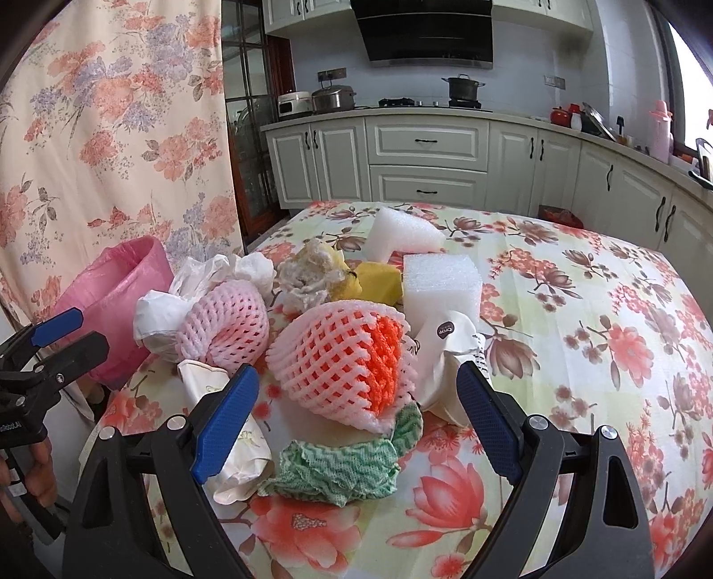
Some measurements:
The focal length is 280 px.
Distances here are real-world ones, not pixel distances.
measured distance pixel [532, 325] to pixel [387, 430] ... 18.4 cm
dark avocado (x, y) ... not in the image
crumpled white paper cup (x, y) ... [446, 356]
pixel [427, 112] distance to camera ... 126.4 cm
